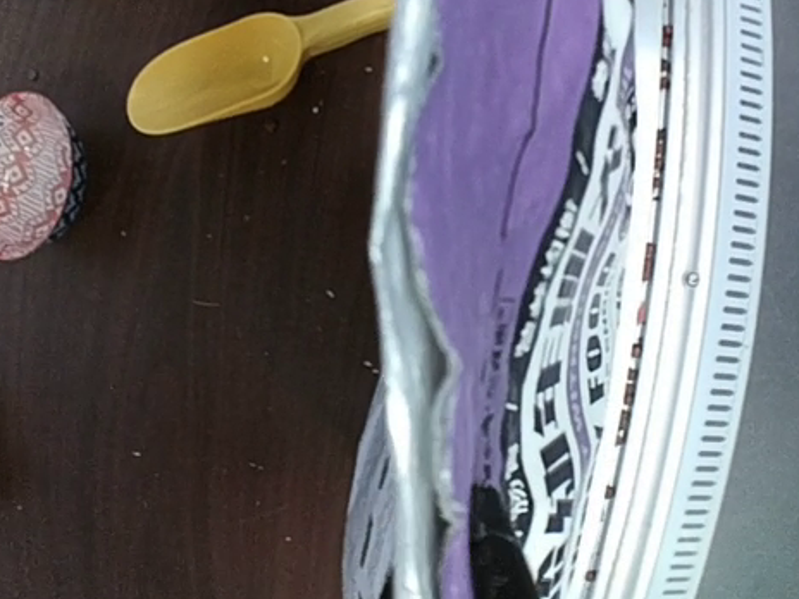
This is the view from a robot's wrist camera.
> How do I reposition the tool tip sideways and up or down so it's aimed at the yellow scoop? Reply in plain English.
The horizontal and vertical correction to target the yellow scoop is 14.2 centimeters left and 3.1 centimeters up.
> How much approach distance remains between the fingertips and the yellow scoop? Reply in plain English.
The forward distance from the fingertips along the tool axis to the yellow scoop is 28.1 centimeters.
